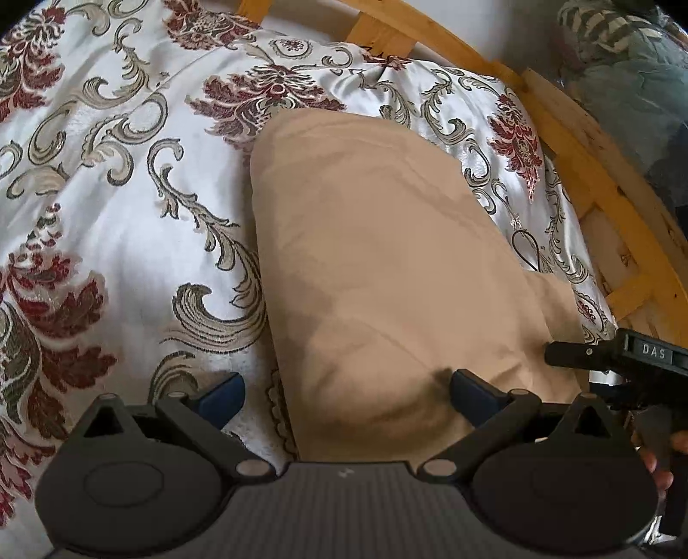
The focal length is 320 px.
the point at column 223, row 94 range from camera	26cm
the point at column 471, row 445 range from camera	7cm
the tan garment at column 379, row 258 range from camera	16cm
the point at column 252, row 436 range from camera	15cm
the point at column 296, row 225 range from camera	17cm
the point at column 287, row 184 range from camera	18cm
